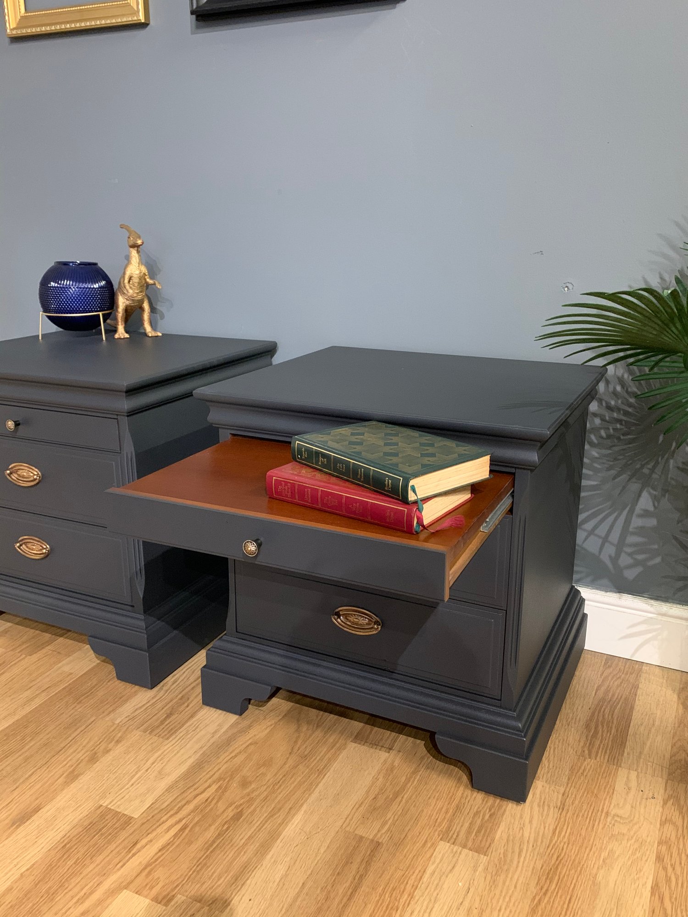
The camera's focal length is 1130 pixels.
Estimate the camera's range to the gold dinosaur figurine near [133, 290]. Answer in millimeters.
2072

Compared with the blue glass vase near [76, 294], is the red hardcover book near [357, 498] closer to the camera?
yes

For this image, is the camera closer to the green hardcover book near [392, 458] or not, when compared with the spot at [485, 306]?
yes

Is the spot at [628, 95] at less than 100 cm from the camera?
no

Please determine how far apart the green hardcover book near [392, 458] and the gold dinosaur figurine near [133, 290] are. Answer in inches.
35.0

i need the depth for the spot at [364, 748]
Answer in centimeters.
170.2

